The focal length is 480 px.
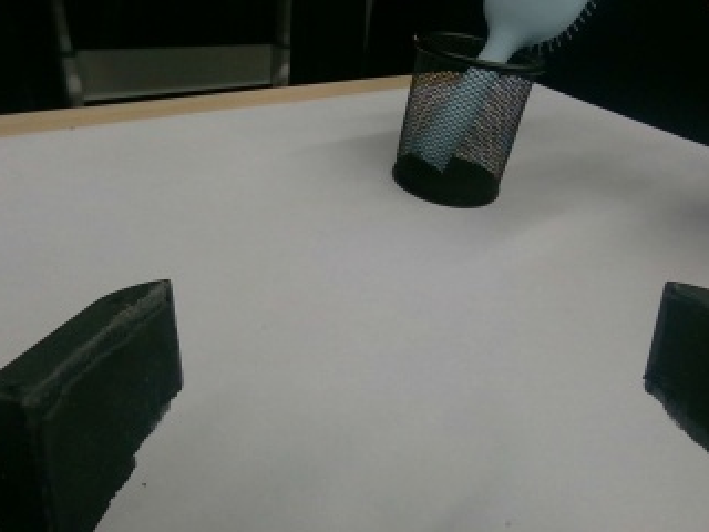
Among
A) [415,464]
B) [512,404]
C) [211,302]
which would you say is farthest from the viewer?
[211,302]

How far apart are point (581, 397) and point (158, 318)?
0.193 m

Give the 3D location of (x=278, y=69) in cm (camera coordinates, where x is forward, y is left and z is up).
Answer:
(188.5, 29.9, 77.0)

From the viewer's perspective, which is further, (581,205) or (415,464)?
(581,205)

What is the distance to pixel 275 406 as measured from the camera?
0.607ft

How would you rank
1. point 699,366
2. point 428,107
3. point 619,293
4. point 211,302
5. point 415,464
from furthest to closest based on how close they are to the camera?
1. point 428,107
2. point 619,293
3. point 211,302
4. point 415,464
5. point 699,366

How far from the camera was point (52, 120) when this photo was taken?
0.408 meters

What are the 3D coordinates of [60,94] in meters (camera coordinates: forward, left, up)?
(1.478, 0.897, 0.526)

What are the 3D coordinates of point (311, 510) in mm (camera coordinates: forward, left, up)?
(154, 14, -79)

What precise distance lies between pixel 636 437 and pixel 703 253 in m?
0.212

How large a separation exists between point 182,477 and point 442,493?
0.087m

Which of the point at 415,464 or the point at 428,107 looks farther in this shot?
the point at 428,107

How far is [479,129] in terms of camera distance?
12.13 inches

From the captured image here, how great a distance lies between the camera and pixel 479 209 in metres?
0.343

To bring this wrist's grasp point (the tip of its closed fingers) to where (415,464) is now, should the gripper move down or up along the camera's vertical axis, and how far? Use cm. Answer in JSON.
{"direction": "down", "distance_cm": 6.5}

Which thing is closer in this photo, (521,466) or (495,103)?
(521,466)

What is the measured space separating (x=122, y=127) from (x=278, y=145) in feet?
0.386

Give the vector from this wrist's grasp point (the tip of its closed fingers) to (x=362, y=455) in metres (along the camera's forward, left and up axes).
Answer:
(0.061, 0.011, -0.062)

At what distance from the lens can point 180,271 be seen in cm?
24.3

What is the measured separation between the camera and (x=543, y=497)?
0.168 meters

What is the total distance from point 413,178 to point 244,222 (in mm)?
126

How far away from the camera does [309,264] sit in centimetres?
26.1

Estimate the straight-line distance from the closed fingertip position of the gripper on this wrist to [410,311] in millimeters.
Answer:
131

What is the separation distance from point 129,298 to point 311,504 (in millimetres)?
108

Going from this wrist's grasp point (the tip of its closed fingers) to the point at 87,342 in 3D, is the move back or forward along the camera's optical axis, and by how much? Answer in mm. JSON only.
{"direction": "back", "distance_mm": 46}

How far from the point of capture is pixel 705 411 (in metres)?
0.071

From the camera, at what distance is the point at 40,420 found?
5.6cm
